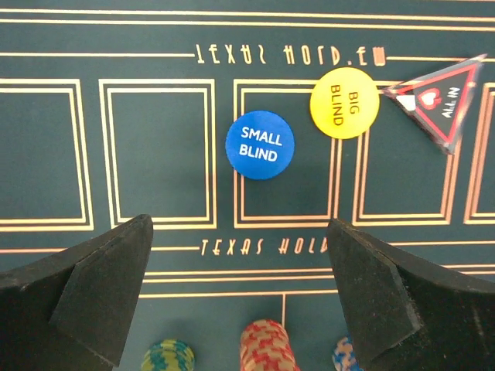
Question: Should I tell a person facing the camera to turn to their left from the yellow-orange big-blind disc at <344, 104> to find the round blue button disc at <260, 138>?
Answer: no

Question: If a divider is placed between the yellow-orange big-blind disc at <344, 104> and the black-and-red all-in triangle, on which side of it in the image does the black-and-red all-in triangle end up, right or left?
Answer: right

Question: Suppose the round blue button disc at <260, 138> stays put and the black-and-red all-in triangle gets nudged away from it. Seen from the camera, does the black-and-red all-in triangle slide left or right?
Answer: right

